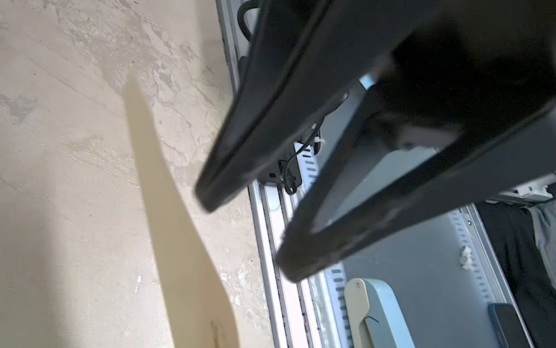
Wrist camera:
distance the spot at (513, 332) and the spot at (460, 191)
Answer in inches. Round it. Reply in plain English.
Looks like 25 inches.
Find the depth of the spot at (497, 308). Answer in inches. Round it. Reply in plain English.
I'd say 23 inches.
Which has the larger distance to the camera, the spot at (58, 27) or the spot at (0, 156)? Reply in plain English.
The spot at (58, 27) is deeper.
How far does the spot at (84, 311) lie from the point of view of this shot, in inches? Round it. Reply in plain English.
About 10 inches from the camera.
I'd like the distance from the camera to the spot at (460, 191). Answer in inches. Round it. Reply in plain English.
4 inches or so.
How far apart are the spot at (497, 308) and the spot at (0, 156) in real space, point to point, in inches? Round it. Reply in plain English.
Around 28 inches.
So which is further, the spot at (2, 78) or the spot at (513, 332)? Reply in plain English.
Probably the spot at (513, 332).
